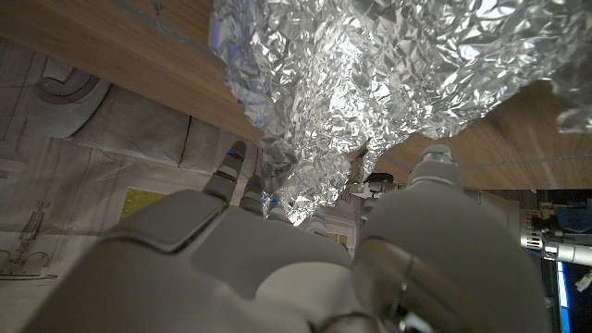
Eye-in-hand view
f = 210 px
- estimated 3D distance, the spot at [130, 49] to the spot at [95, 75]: 18.1 cm
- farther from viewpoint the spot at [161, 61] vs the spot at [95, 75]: the spot at [95, 75]
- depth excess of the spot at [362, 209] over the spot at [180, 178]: 37.6 cm
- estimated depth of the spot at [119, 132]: 43.4 cm
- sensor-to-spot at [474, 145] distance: 37.2 cm
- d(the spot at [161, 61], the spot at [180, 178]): 24.4 cm
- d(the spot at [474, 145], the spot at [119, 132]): 70.0 cm
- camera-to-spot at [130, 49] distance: 30.7 cm
